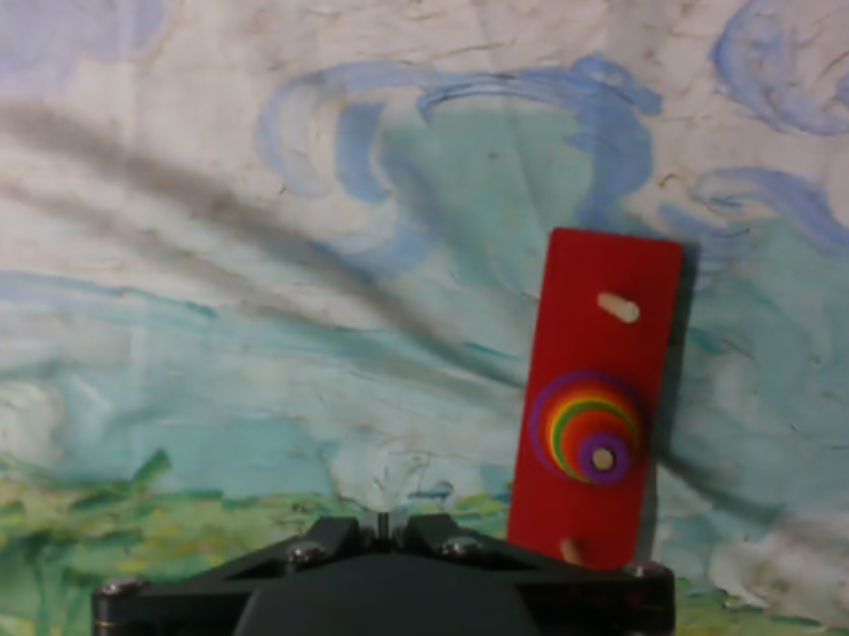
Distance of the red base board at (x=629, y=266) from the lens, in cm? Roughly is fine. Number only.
37
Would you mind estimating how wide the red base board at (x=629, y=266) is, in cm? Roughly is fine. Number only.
6
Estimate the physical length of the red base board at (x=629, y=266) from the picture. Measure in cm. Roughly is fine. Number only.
14
